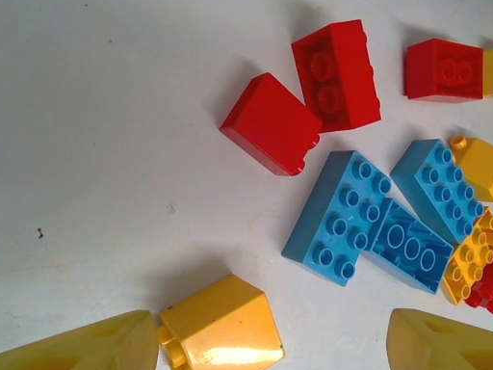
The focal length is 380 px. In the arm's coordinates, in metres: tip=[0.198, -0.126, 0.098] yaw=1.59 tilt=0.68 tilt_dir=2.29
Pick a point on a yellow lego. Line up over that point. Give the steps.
Yellow lego: pixel (221, 338)
Going straight down, the gripper lands at: (169, 264)
Error right in the image ~ 0.011 m
Error up in the image ~ -0.024 m
Image right, in the arm's axes = (cos(yaw), sin(yaw)) = (cos(1.59), sin(1.59)) = (-0.019, 1.000)
Image up, in the arm's axes = (-sin(yaw), cos(yaw)) = (-1.000, -0.019)
Move = error right * image right + error up * image up = 0.011 * (-0.019, 1.000) + (-0.024) * (-1.000, -0.019) = (0.024, 0.011) m
Goal = tip + move = (0.198, -0.126) + (0.024, 0.011) = (0.222, -0.115) m
Length of the move = sqrt(0.024**2 + 0.011**2) = 0.026 m
Lined up already (within 0.02 m)? 0.026 >= 0.02, so no
